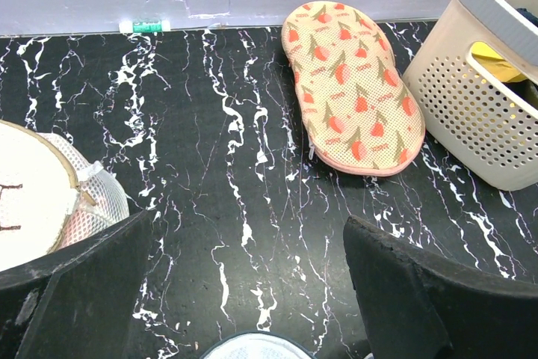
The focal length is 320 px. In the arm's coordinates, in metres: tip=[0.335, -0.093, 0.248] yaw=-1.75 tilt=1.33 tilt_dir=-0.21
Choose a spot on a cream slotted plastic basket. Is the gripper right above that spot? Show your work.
Cream slotted plastic basket: pixel (508, 141)
Where the gripper would land: (224, 293)
Error right in the image ≈ 0.338 m
Error up in the image ≈ 0.172 m
Image right, in the arm's axes = (cos(yaw), sin(yaw)) = (cos(-1.75), sin(-1.75)) = (-0.178, -0.984)
Image up, in the arm's axes = (-sin(yaw), cos(yaw)) = (0.984, -0.178)
Move = error right * image right + error up * image up = 0.338 * (-0.178, -0.984) + 0.172 * (0.984, -0.178) = (0.109, -0.363) m
New position = tip + move = (0.335, -0.093) + (0.109, -0.363) = (0.444, -0.456) m
Distance to move = sqrt(0.109^2 + (-0.363)^2) = 0.379 m
Lined up (within 0.02 m)? 0.379 >= 0.02, so no
